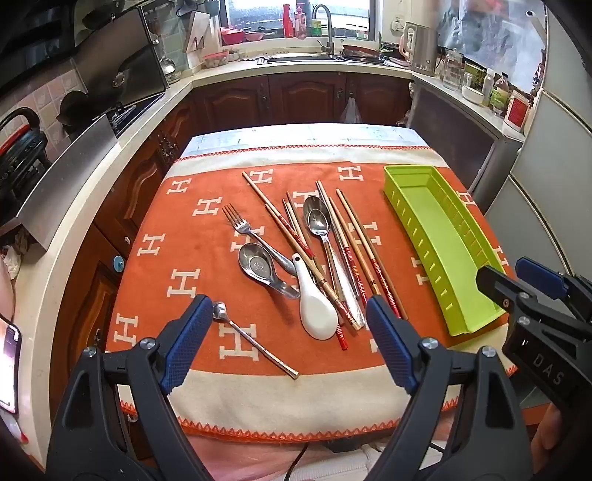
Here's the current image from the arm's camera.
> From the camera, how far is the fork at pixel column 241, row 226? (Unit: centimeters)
35.4
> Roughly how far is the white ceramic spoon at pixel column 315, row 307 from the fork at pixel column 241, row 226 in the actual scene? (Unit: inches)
6.9
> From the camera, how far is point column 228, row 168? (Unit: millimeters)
455
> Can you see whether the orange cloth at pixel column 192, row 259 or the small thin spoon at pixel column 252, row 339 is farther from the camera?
orange cloth
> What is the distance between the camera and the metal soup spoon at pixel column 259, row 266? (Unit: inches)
12.0
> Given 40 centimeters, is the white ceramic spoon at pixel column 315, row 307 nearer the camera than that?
Yes.
